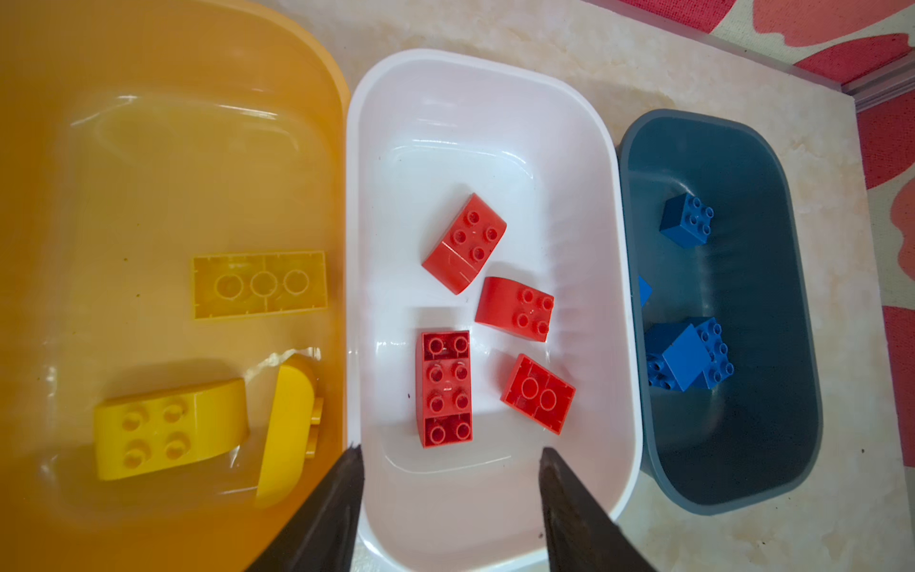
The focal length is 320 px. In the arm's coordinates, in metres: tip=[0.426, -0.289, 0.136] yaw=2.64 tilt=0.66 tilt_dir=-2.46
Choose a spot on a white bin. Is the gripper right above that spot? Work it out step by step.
White bin: pixel (495, 99)
Spot straight below the gripper: (395, 391)
Error right in the picture ≈ 0.052 m
Error up in the picture ≈ 0.168 m
Picture right, in the arm's axes = (cos(yaw), sin(yaw)) = (cos(2.64), sin(2.64)) = (-0.877, 0.481)
Picture up, in the arm's axes = (-sin(yaw), cos(yaw)) = (-0.481, -0.877)
Move = error right × picture right + error up × picture up = 0.052 × (-0.877, 0.481) + 0.168 × (-0.481, -0.877) = (-0.126, -0.122) m
Goal = tip + move = (0.426, -0.289) + (-0.126, -0.122) = (0.300, -0.411) m
Distance to move = √((-0.126)² + (-0.122)²) = 0.175 m
Lined up (within 0.02 m)? 0.175 ≥ 0.02, so no
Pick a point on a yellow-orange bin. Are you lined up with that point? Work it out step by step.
Yellow-orange bin: pixel (147, 75)
Spot straight below the gripper: (395, 391)
Error right in the picture ≈ -0.138 m
Error up in the picture ≈ 0.164 m
Picture right, in the arm's axes = (cos(yaw), sin(yaw)) = (cos(2.64), sin(2.64)) = (-0.877, 0.481)
Picture up, in the arm's axes = (-sin(yaw), cos(yaw)) = (-0.481, -0.877)
Move = error right × picture right + error up × picture up = -0.138 × (-0.877, 0.481) + 0.164 × (-0.481, -0.877) = (0.042, -0.210) m
Goal = tip + move = (0.426, -0.289) + (0.042, -0.210) = (0.468, -0.499) m
Distance to move = √(0.042² + (-0.210)²) = 0.214 m
Lined up (within 0.02 m)? 0.214 ≥ 0.02, so no
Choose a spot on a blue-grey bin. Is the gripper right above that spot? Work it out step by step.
Blue-grey bin: pixel (743, 445)
Spot straight below the gripper: (395, 391)
Error right in the picture ≈ 0.271 m
Error up in the picture ≈ -0.051 m
Picture right, in the arm's axes = (cos(yaw), sin(yaw)) = (cos(2.64), sin(2.64)) = (-0.877, 0.481)
Picture up, in the arm's axes = (-sin(yaw), cos(yaw)) = (-0.481, -0.877)
Move = error right × picture right + error up × picture up = 0.271 × (-0.877, 0.481) + (-0.051) × (-0.481, -0.877) = (-0.213, 0.175) m
Goal = tip + move = (0.426, -0.289) + (-0.213, 0.175) = (0.213, -0.114) m
Distance to move = √((-0.213)² + 0.175²) = 0.276 m
Lined up (within 0.02 m)? 0.276 ≥ 0.02, so no
